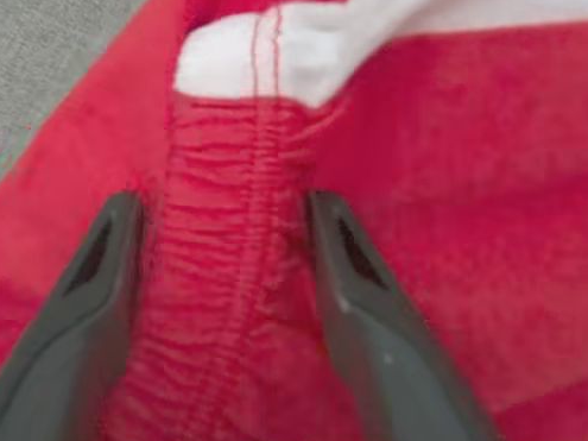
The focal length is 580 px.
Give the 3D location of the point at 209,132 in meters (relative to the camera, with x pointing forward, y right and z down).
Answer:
(0.097, -0.014, -0.015)

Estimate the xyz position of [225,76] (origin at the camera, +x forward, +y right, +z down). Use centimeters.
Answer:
(9.5, -1.2, -2.4)

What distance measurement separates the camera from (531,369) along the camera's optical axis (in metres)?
0.10

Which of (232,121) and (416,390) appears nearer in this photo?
(416,390)

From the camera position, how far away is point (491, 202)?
104 millimetres

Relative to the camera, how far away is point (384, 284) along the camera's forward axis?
0.09 meters

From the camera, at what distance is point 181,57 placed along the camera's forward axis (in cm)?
9.9

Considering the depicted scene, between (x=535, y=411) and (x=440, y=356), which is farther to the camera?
(x=535, y=411)

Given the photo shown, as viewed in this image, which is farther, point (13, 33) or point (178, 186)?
point (13, 33)

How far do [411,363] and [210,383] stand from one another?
35mm

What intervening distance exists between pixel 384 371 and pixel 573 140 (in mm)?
52

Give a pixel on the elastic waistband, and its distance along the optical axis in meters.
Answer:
(241, 128), 0.096 meters

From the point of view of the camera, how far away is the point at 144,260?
3.85 inches

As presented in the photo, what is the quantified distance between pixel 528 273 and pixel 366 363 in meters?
0.04

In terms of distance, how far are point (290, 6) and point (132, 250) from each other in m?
0.05

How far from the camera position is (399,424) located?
72 millimetres

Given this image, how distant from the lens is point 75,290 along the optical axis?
8.2 centimetres

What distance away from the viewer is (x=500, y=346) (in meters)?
0.10
